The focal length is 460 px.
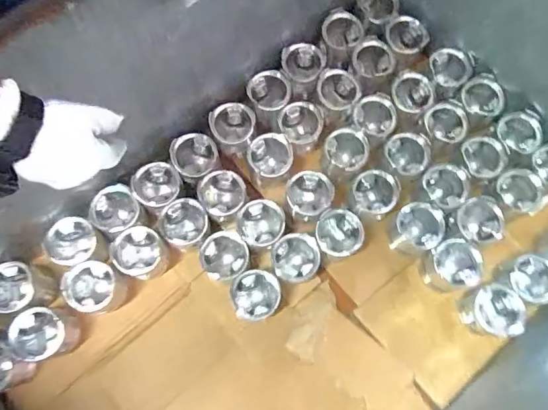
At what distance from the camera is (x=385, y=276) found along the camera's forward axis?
2.858 ft

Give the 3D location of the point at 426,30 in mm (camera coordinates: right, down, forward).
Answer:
(311, -355, 930)

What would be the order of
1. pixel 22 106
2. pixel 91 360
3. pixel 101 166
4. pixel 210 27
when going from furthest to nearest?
pixel 91 360
pixel 210 27
pixel 101 166
pixel 22 106

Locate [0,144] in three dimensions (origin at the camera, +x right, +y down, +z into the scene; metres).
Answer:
(-0.236, -0.052, 0.395)

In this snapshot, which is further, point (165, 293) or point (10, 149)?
point (165, 293)

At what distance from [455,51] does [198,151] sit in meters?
0.544

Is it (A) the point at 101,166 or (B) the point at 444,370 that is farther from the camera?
(B) the point at 444,370

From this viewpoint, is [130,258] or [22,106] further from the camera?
[130,258]

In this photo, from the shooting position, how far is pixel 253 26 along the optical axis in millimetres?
759

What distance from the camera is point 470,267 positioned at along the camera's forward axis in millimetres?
813

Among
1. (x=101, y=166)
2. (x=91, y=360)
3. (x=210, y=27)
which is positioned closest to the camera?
(x=101, y=166)

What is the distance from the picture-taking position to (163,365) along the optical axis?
0.826 metres

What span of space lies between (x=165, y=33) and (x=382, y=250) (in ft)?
1.800

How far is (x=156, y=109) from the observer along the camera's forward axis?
0.753 metres

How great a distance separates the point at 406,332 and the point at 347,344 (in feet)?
0.371

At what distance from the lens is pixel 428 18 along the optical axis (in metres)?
0.919

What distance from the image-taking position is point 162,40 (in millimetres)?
626

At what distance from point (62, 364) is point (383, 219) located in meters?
0.638

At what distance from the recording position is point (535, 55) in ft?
2.655

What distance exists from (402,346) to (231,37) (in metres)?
0.615

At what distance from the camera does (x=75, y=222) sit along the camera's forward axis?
801mm

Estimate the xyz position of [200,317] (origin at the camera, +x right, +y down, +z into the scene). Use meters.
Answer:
(-0.138, 0.209, 0.852)

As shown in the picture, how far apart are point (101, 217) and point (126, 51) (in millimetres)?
359
